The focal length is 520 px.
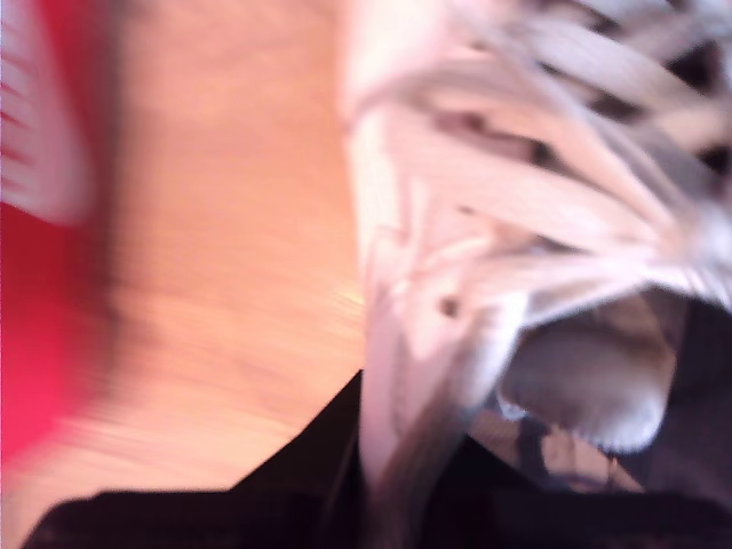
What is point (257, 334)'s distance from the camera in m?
0.23

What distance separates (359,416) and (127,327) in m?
0.18

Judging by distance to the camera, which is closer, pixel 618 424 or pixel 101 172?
pixel 618 424

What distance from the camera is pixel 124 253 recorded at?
9.36 inches

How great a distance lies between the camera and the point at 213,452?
24.4 centimetres

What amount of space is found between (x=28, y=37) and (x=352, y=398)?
168 mm

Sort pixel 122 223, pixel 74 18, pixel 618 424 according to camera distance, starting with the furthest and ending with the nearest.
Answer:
pixel 122 223, pixel 74 18, pixel 618 424

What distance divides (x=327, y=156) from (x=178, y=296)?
94 mm

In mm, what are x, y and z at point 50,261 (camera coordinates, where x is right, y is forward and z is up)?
(-126, 204, 5)

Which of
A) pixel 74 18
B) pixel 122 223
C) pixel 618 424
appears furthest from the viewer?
pixel 122 223

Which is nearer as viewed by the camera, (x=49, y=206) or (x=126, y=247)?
(x=49, y=206)

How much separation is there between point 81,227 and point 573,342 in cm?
19.8

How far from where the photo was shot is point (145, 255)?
235 mm

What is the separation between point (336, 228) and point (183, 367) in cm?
10.1

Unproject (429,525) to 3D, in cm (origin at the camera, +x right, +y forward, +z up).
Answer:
(0.9, 8.5, -4.1)

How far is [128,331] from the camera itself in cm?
24.5

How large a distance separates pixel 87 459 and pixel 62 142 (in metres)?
0.16

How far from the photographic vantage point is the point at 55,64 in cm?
19.1

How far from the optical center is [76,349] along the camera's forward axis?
0.23m

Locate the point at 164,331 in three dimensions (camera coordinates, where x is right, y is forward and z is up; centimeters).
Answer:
(-9.6, 24.0, -2.6)

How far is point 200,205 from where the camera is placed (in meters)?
0.22

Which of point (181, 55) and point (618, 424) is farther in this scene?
point (181, 55)

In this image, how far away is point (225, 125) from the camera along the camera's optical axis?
213mm
